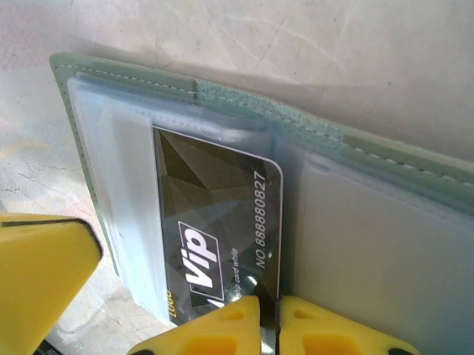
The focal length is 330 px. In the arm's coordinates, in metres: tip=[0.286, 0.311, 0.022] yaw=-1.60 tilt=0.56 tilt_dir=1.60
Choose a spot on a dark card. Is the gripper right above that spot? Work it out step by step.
Dark card: at (214, 223)
Where the gripper would land: (289, 288)
Gap right in the picture ≈ -0.017 m
Gap up in the picture ≈ 0.026 m
Picture right, in the arm's axes = (cos(yaw), sin(yaw)) = (cos(-1.60), sin(-1.60)) = (-0.029, -1.000)
Picture up, in the arm's axes = (-sin(yaw), cos(yaw)) = (1.000, -0.029)
Move = gap right × picture right + gap up × picture up = -0.017 × (-0.029, -1.000) + 0.026 × (1.000, -0.029) = (0.026, 0.016) m
Target = tip + move = (0.286, 0.311) + (0.026, 0.016) = (0.312, 0.327) m
Distance to move = √(0.026² + 0.016²) = 0.031 m
Lined up (within 0.02 m)? 0.031 ≥ 0.02, so no
